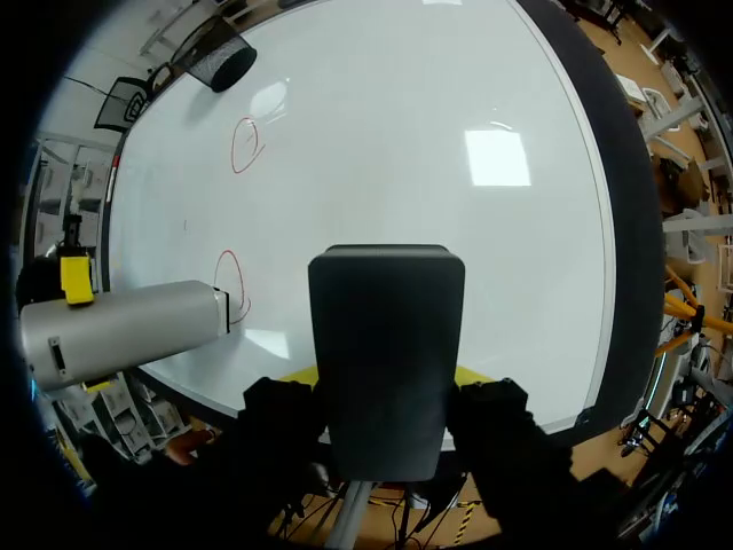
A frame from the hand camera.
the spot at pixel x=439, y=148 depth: 165 millimetres
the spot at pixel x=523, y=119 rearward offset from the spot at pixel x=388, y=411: 68 millimetres
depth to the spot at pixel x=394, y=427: 81 millimetres
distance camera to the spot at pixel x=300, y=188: 187 millimetres
